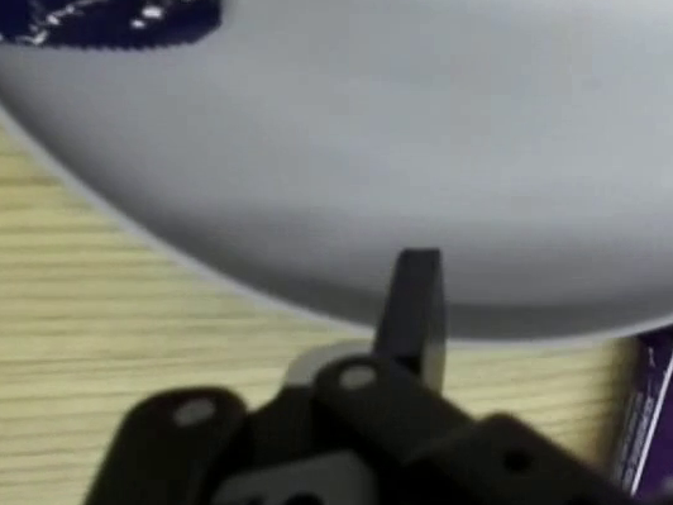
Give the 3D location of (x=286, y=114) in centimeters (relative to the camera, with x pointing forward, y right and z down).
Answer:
(20.5, -1.0, -3.0)

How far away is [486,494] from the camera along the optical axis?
8.7cm

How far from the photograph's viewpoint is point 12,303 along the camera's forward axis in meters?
0.224

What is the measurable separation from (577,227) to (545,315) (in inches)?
0.88

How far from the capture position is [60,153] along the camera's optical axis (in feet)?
0.653

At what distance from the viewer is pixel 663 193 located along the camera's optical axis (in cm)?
21.2

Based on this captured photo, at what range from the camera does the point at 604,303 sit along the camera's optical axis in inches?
8.35

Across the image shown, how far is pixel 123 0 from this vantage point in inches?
7.45

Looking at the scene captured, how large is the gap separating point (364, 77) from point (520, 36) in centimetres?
3.6

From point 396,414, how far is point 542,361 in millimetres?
132

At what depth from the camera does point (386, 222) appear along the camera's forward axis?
0.694 feet

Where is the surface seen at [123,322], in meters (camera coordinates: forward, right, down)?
(0.226, -0.047, 0.015)

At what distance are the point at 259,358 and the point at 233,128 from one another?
0.190 ft

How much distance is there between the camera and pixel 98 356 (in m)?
0.229

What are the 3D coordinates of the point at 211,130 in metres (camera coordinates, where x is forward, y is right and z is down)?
(0.204, -0.026, -0.026)

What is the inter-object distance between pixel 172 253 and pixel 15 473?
0.075 metres

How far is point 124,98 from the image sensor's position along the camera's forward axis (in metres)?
0.200

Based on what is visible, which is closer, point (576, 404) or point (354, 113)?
point (354, 113)

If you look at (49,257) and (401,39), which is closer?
(401,39)

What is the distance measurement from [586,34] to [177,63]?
8.9 centimetres
